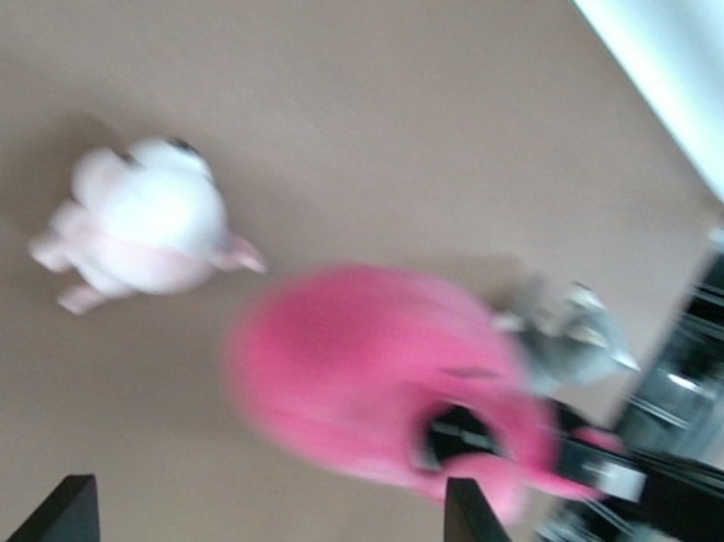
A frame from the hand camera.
Which horizontal and vertical shift centers the end effector on the pink toy near 355,357 (cm)? Format: JSON Positive means left and up.
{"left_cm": -3.4, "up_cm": 1.7}
Along the gripper's pointing direction, how far is the fingertip plane from the pink toy near 355,357 (cm)? Format: JSON
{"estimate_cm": 12.9}
